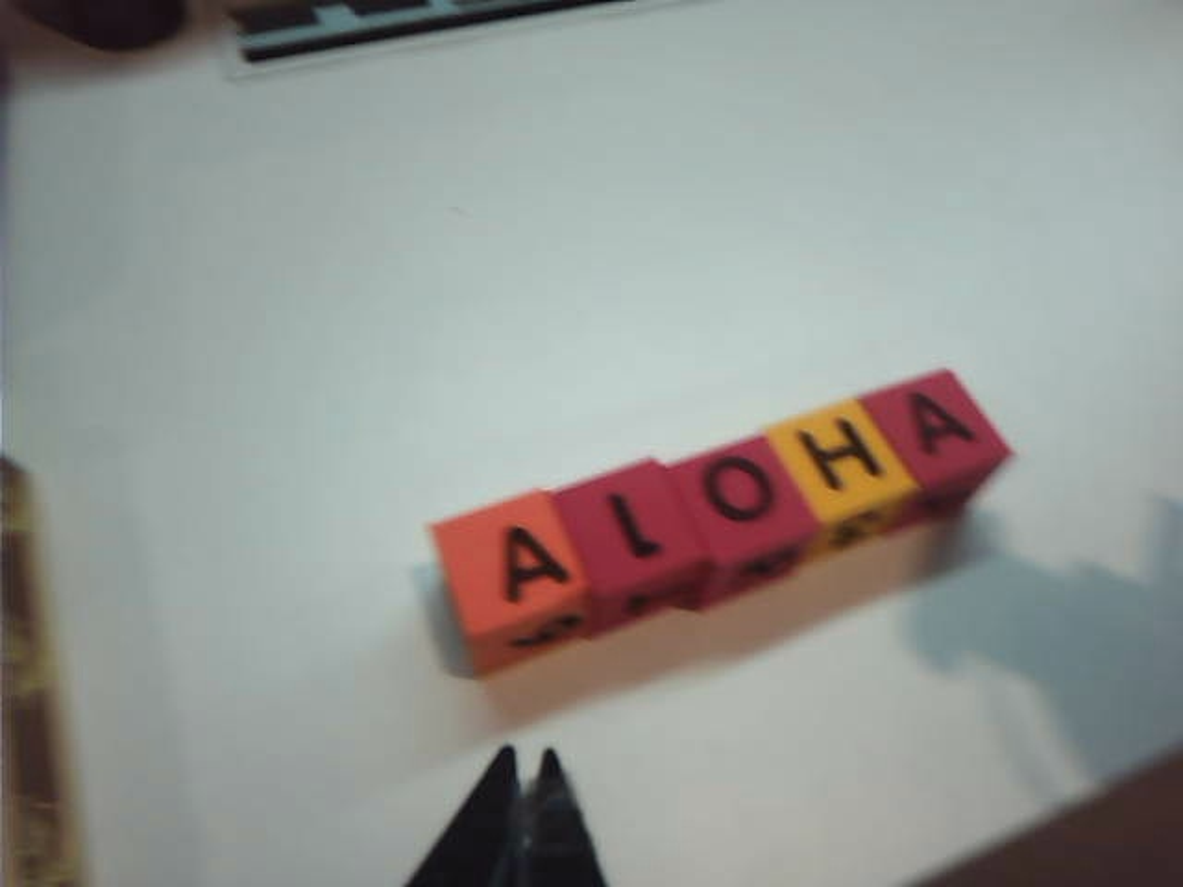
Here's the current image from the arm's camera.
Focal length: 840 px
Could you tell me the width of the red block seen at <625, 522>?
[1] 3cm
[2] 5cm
2
